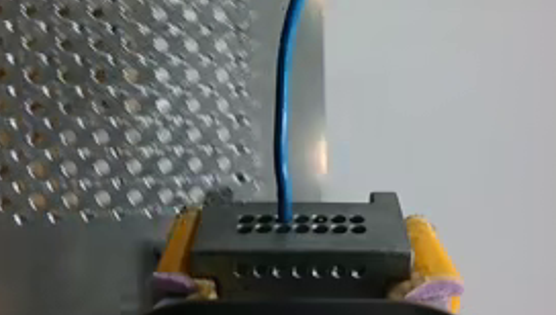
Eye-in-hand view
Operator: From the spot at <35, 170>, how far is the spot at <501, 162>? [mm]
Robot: That's roughly 338 mm.
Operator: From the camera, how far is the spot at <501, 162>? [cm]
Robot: 48 cm or so.
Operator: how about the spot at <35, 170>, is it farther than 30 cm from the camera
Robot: yes
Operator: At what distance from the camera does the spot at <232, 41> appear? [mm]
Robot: The spot at <232, 41> sits about 418 mm away.
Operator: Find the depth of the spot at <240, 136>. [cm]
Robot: Somewhere near 42 cm.
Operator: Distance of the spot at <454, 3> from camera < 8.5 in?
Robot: no
